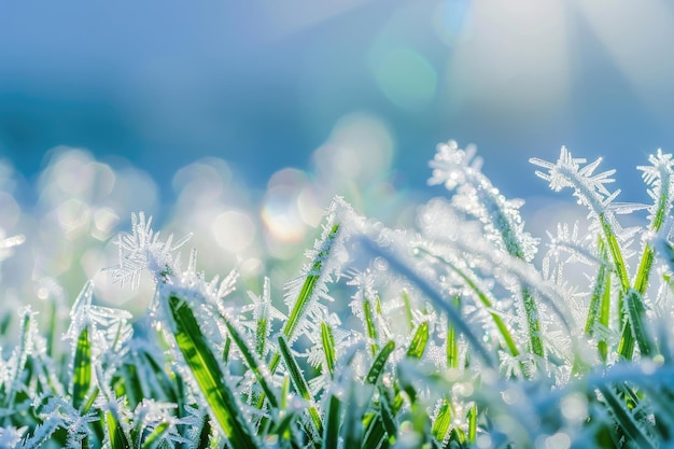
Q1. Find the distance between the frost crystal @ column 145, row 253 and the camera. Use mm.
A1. About 108 mm from the camera.

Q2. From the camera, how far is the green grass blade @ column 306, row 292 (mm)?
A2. I'd estimate 121 mm.

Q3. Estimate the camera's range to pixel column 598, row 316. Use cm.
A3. Depth: 11.8 cm.

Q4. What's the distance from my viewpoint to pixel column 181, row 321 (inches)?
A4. Its depth is about 4.0 in.

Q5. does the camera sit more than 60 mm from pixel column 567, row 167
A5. Yep.

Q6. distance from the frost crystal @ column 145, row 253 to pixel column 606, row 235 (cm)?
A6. That's roughly 5.4 cm.

